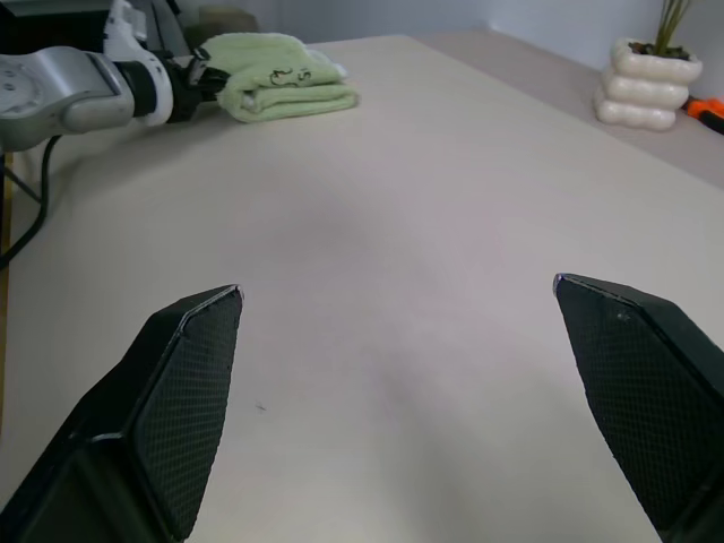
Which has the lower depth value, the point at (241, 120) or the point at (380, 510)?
Closer: the point at (380, 510)

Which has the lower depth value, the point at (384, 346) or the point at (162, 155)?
Closer: the point at (384, 346)

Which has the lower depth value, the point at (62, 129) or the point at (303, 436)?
Closer: the point at (303, 436)

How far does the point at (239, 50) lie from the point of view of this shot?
Somewhere near 49.3 centimetres.

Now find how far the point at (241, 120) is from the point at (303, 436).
The distance is about 38.2 centimetres.

